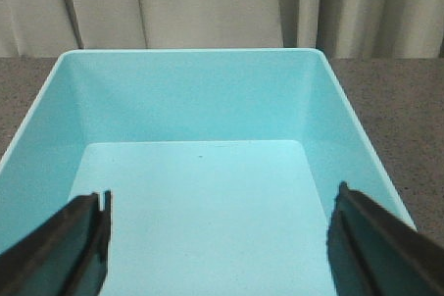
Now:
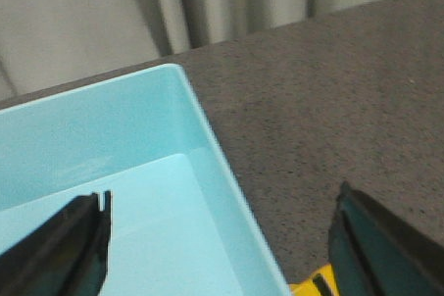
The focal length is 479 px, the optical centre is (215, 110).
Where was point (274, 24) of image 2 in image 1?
[404, 55]
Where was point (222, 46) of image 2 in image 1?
[348, 62]
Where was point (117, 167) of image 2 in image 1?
[233, 136]
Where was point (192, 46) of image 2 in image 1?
hidden
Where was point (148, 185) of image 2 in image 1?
[259, 160]
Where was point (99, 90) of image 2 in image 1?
[245, 56]
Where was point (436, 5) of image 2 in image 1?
out of view
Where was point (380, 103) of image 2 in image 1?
out of view
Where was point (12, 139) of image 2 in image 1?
[155, 79]
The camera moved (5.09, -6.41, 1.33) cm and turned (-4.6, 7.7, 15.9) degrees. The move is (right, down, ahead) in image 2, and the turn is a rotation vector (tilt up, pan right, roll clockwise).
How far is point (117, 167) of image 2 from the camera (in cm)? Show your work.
Match in image 1: (233, 136)
Lens distortion: small
With the camera's turn undone = (233, 136) rotated by (4.6, -7.7, -15.9) degrees = (170, 101)
Disparity in y = 101 - 167 = -66 px
Pixels from centre = 101 - 110 = -9 px
Depth = (focal length × move down - pixels from centre × move ahead) / disparity = (479 × (-6.41) - (-9) × 1.33) / (-66) = (-3070.39 - (-11.97)) / (-66) = -3058.42 / (-66) = 46.3 cm
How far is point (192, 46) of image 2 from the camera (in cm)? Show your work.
Match in image 1: hidden, so can't triangulate
Depth by eye ≈ 67.7 cm
